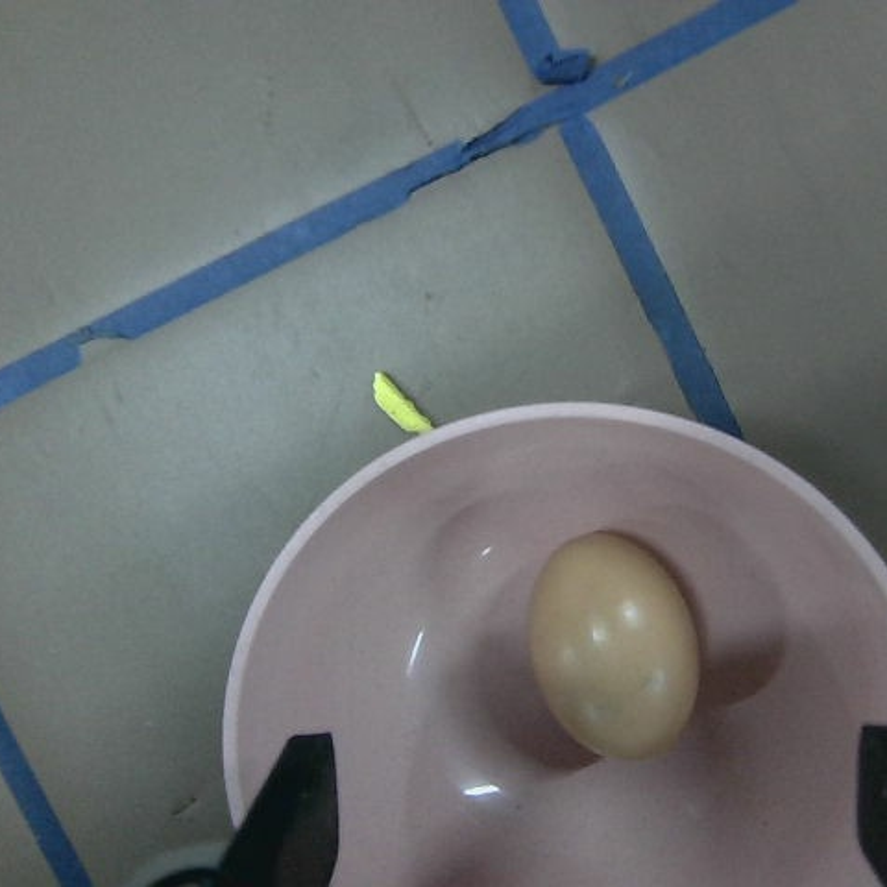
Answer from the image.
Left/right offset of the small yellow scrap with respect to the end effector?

45 mm left, approximately.

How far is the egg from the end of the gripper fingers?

That's about 46 mm.

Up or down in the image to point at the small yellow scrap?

Up in the wrist-cam view.

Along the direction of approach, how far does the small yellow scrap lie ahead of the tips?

64 mm in the pointing direction.

